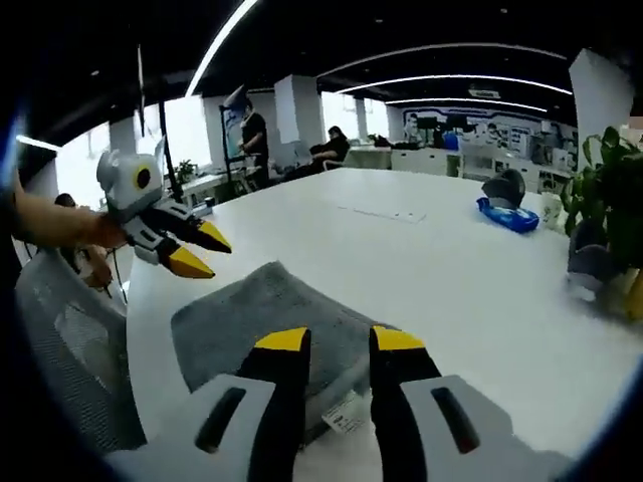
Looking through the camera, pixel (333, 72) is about 392.1 cm away.
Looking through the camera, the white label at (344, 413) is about 12.4 cm away.
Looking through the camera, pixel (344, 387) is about 14.3 cm away.
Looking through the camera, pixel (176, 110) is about 293.1 cm away.
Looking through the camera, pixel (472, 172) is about 206.4 cm away.
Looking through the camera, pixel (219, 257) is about 39.0 cm away.
